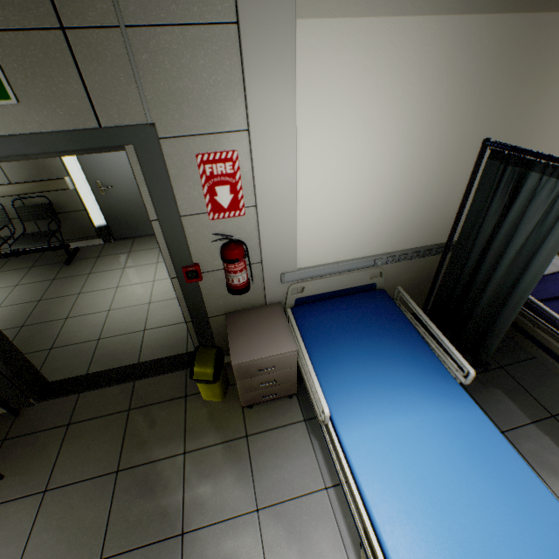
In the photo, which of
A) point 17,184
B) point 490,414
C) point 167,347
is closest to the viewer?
point 490,414

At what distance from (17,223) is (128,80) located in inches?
184

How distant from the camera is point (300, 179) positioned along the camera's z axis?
1.98 metres

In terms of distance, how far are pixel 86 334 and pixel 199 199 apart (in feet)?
8.32

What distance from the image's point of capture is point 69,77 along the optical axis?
4.56 feet

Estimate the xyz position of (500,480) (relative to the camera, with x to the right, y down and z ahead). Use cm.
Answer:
(120, 109, 152)

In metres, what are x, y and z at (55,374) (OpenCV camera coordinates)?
(-2.30, 0.97, 2.88)

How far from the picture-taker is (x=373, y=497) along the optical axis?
149 cm

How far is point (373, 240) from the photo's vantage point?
8.06 ft

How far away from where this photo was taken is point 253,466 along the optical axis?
213cm

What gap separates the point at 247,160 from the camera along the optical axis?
1.82 metres

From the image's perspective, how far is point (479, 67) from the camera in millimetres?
1829

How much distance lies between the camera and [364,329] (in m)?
2.35

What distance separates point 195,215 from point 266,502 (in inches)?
81.3

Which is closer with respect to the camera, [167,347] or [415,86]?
[415,86]

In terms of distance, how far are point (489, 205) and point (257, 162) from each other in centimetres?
177

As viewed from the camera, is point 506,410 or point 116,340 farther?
point 116,340

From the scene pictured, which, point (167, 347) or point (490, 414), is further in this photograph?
point (167, 347)

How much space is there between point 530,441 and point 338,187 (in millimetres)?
2480

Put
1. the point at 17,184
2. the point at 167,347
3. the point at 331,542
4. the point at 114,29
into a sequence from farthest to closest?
the point at 17,184 → the point at 167,347 → the point at 331,542 → the point at 114,29

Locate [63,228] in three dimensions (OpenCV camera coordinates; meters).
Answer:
(-3.70, -0.87, 4.79)

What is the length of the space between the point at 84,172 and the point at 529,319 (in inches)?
233

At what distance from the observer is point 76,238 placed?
16.2 feet
